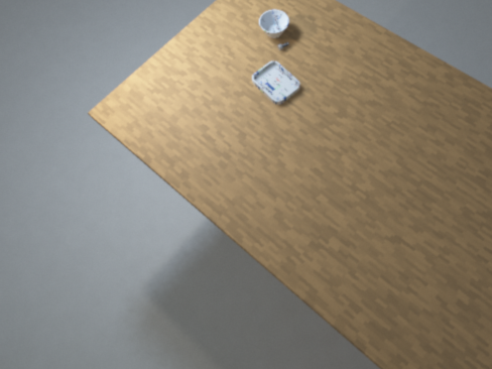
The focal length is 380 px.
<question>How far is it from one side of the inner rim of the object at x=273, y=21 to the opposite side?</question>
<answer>8.6 centimetres</answer>
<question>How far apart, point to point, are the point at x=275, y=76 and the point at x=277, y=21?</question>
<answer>20.0 centimetres</answer>
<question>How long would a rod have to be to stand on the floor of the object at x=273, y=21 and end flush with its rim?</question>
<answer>4.0 centimetres</answer>
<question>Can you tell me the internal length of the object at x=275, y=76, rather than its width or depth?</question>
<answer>11.8 centimetres</answer>
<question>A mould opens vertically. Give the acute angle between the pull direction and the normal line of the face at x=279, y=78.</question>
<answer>1 degree</answer>
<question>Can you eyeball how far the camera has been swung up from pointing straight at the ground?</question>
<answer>22 degrees</answer>
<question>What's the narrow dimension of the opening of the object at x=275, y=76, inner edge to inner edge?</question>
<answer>8.9 centimetres</answer>
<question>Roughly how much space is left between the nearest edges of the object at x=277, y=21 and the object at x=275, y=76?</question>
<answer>8.5 centimetres</answer>
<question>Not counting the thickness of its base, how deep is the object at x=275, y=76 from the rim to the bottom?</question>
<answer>1.2 centimetres</answer>
